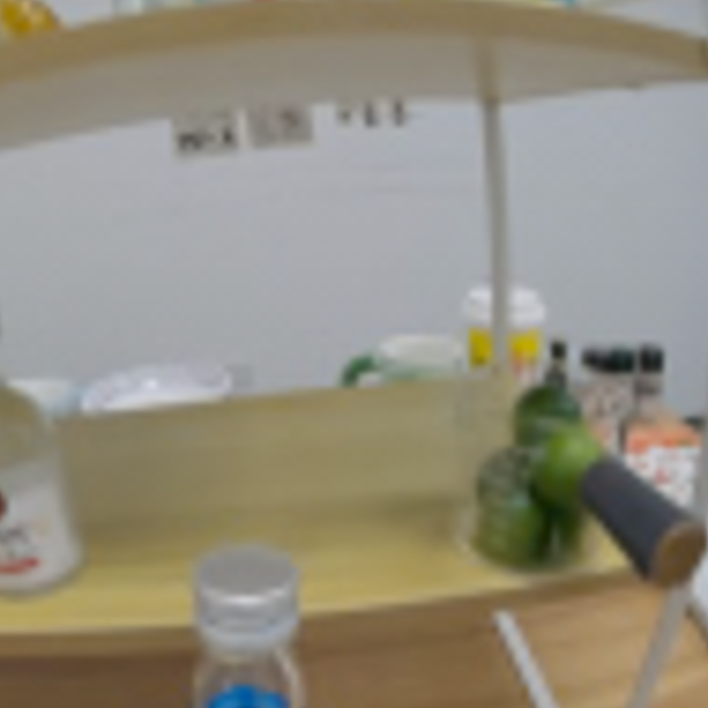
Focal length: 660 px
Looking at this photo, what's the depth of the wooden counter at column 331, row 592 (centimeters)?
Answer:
approximately 19.3 cm
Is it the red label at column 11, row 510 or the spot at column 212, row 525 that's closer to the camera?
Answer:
the red label at column 11, row 510
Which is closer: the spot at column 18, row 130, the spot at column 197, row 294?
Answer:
the spot at column 18, row 130
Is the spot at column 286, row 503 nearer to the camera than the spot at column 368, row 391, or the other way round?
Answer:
the spot at column 286, row 503
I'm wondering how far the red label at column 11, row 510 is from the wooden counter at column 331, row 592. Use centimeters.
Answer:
approximately 10.4 cm
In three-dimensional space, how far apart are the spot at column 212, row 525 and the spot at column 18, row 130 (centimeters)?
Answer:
approximately 18.4 cm
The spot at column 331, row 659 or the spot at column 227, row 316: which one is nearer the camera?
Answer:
the spot at column 331, row 659
